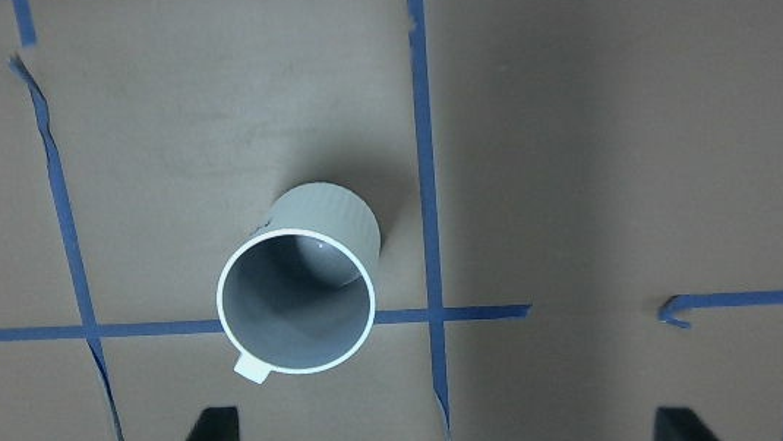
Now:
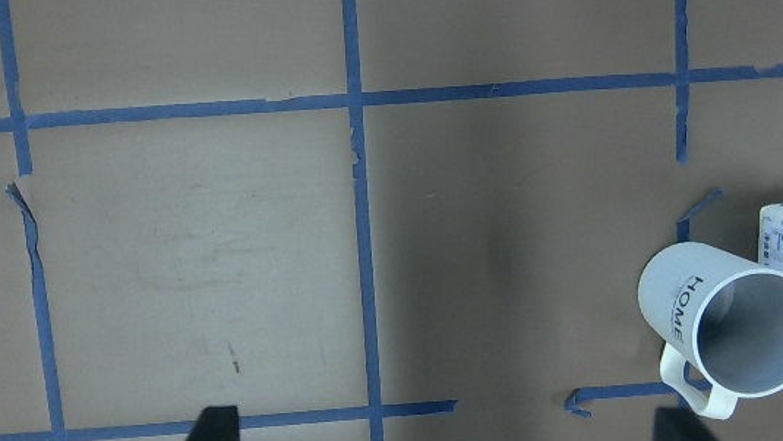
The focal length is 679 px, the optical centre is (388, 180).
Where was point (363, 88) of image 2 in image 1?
out of view
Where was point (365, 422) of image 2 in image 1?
[424, 326]
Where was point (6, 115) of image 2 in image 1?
out of view
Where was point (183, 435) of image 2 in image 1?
[223, 335]
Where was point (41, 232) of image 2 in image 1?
[53, 110]
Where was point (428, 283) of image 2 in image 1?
[499, 173]
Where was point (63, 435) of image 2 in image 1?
[95, 330]
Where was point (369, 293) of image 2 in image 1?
[429, 184]
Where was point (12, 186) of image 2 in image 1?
[16, 59]
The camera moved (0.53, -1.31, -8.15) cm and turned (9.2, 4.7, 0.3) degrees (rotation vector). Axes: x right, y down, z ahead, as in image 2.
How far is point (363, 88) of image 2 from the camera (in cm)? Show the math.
In image 1: out of view, so can't triangulate
Estimated depth ≈ 49.1 cm
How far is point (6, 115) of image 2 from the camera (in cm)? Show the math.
In image 1: out of view, so can't triangulate
Estimated depth ≈ 48.3 cm
